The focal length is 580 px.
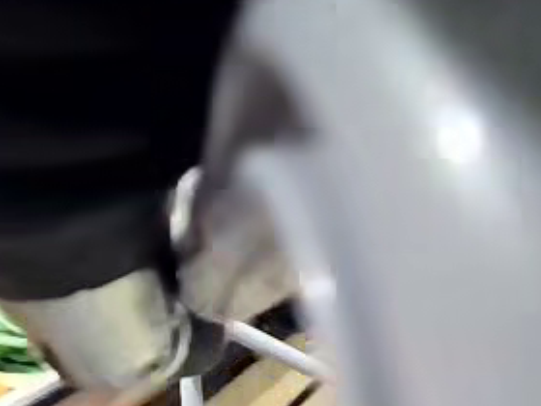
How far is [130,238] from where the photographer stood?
3.23 inches

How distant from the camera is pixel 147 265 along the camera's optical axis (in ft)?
0.304

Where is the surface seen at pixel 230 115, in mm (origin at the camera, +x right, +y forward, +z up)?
(-4, 65, 9)

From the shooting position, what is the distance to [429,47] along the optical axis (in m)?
0.047

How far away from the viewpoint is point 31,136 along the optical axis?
64 mm

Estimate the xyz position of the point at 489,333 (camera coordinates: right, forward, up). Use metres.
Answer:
(0.019, 0.047, -0.011)

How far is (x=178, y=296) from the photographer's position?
4.05 inches

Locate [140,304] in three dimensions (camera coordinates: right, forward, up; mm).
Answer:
(-20, 98, -16)

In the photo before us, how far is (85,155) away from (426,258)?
0.128ft

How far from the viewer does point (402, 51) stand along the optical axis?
1.89 inches

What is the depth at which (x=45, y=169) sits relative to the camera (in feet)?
0.227

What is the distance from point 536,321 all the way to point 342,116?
2.4 centimetres

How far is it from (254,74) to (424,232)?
0.023 metres

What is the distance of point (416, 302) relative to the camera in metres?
0.051

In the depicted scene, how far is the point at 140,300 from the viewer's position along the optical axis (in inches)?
3.84
